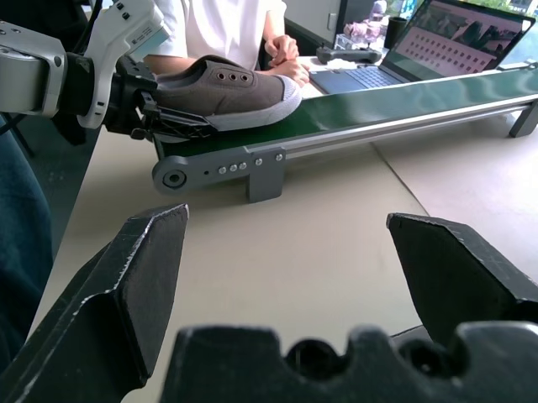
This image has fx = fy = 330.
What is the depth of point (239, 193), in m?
0.376
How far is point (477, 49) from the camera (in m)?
0.671
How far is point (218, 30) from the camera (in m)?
0.786
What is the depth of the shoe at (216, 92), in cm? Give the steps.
Real size ≈ 13.5 cm
Endpoints: (158, 75), (288, 114)
Size in pixels = √((288 - 158)² + (114 - 75)²) = 136 px
Depth = focal length · real size / size in pixels = 330 · 13.5 / 136 = 32.8 cm
